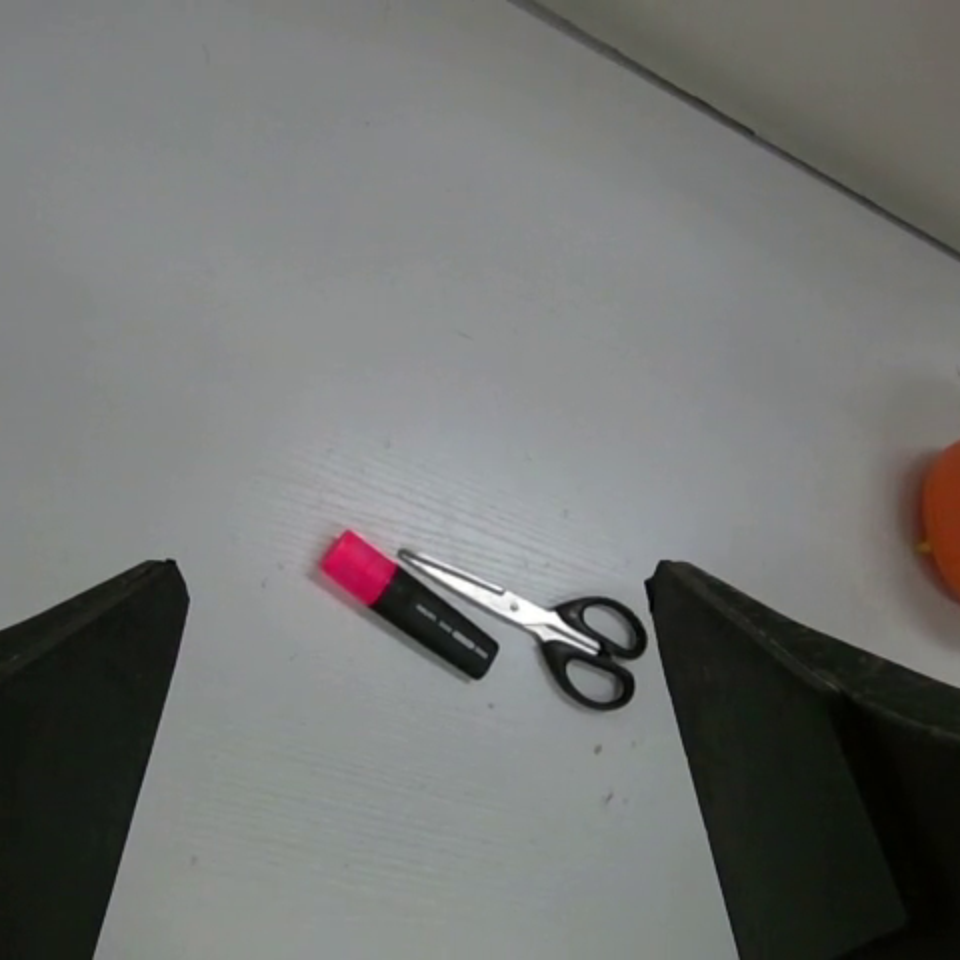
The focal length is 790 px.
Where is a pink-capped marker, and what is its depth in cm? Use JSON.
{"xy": [355, 565], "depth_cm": 39.4}
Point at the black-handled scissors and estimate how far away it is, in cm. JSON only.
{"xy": [569, 639], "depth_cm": 44.4}
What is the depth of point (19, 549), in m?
0.351
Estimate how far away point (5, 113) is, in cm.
39.4
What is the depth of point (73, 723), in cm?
10.6
